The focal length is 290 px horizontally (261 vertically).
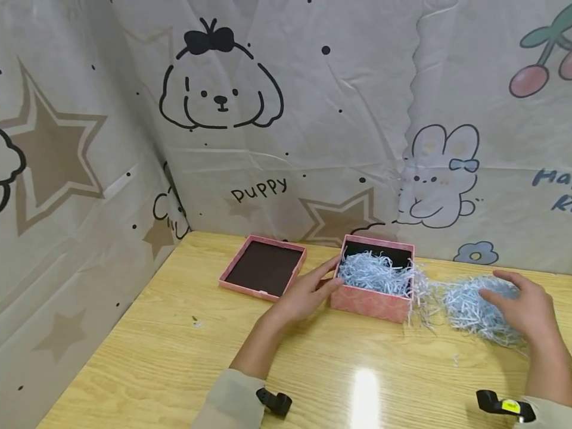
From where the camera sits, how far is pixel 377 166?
56.5cm

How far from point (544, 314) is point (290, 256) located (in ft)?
1.556

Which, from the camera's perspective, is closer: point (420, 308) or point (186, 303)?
point (420, 308)

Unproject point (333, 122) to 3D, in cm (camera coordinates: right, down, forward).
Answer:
(8.7, -18.6, 53.0)

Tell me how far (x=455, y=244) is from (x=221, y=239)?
57.2 cm

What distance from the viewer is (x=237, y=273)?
68.4 centimetres

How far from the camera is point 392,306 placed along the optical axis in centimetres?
52.4

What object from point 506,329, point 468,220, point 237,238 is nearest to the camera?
point 506,329

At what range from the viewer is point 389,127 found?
512mm

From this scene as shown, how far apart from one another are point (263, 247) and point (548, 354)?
547mm

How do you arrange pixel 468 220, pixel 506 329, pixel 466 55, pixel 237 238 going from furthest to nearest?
1. pixel 237 238
2. pixel 468 220
3. pixel 506 329
4. pixel 466 55

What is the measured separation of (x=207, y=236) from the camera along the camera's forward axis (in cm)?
80.2

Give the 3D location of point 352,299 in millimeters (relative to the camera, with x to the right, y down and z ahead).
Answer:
(128, 182, 553)

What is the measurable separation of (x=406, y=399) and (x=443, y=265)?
0.324m

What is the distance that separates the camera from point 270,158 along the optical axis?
1.998 ft

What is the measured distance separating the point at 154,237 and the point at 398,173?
21.70 inches

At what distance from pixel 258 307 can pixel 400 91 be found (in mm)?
524

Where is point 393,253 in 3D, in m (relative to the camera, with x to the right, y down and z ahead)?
(0.220, 0.089, 0.584)

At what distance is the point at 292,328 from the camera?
565 mm

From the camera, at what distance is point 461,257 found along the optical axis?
2.144 feet

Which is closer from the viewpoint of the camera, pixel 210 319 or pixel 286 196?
pixel 210 319

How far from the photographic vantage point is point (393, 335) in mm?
541

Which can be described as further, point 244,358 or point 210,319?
point 210,319
